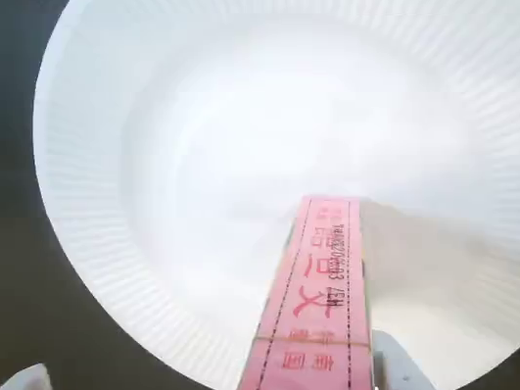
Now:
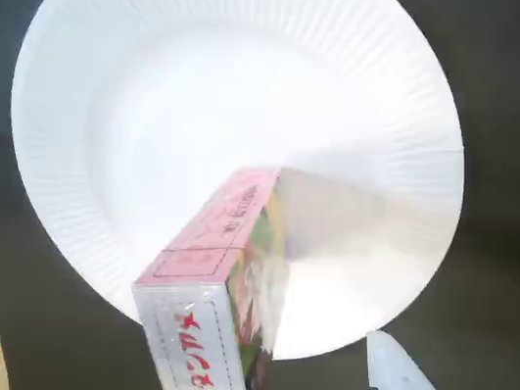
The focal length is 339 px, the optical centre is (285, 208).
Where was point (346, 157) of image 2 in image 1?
[439, 193]
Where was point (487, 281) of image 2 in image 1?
out of view
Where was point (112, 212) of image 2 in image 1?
[142, 235]
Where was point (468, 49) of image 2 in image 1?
out of view
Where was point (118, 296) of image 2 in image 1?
[138, 334]
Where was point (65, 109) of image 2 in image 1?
[100, 109]
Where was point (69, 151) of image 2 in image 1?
[99, 160]
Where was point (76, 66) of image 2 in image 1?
[121, 58]
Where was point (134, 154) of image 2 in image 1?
[178, 169]
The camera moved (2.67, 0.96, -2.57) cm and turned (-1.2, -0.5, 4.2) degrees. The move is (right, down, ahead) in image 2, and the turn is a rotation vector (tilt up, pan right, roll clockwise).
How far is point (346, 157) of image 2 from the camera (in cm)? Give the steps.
Same point in image 1: (439, 193)
Lens distortion: small
With the camera's turn undone = (439, 193) rotated by (1.2, 0.5, -4.2) degrees = (441, 174)
Shift in x = 441 - 346 = 95 px
Pixels from centre = 441 - 285 = 156 px
Depth = (focal length · move right - pixels from centre · move ahead) / shift = (339 · 2.67 - 156 · (-2.57)) / 95 = (905.13 - (-400.92)) / 95 = 1306.05 / 95 = 13.7 cm
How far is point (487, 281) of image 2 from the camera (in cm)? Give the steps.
Same point in image 1: out of view, so can't triangulate
Depth by eye ≈ 15.2 cm
